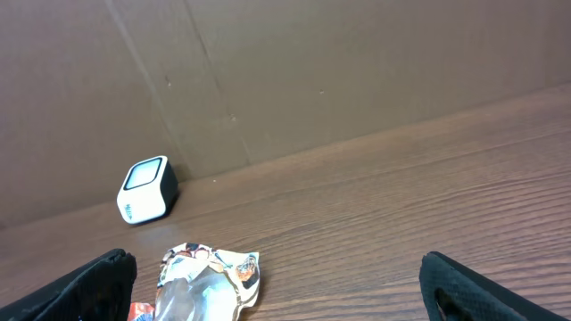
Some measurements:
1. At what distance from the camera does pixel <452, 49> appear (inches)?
21.0 inches
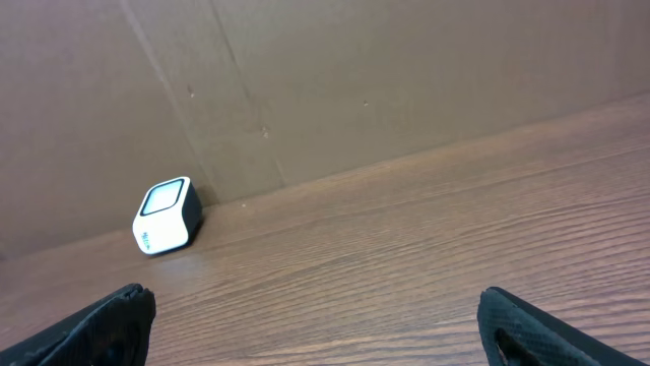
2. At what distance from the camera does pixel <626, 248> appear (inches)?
11.7 inches
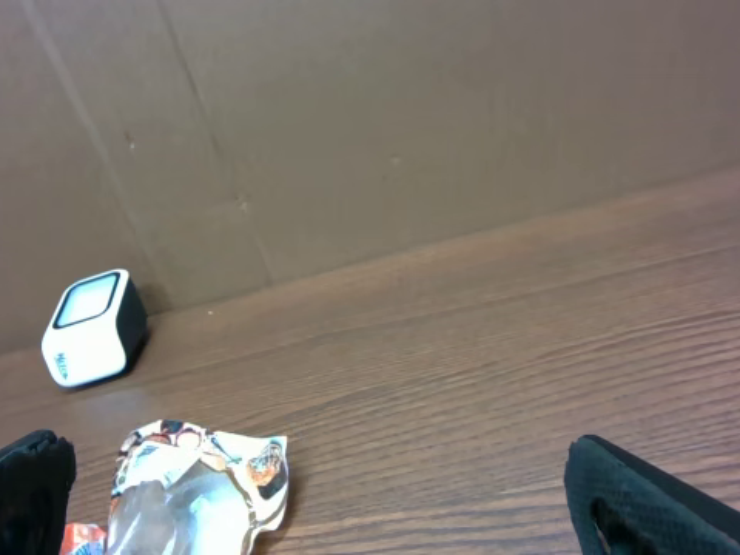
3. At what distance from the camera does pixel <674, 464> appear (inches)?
11.4 inches
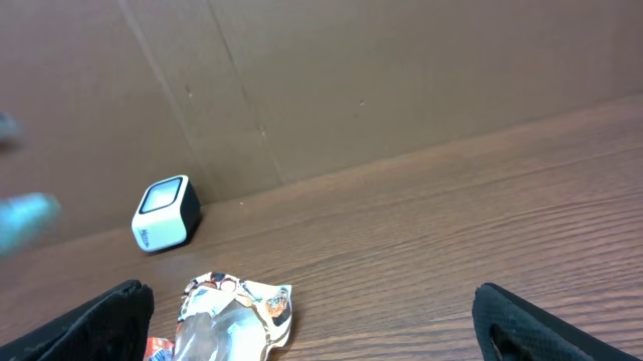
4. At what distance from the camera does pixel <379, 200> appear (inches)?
19.8 inches
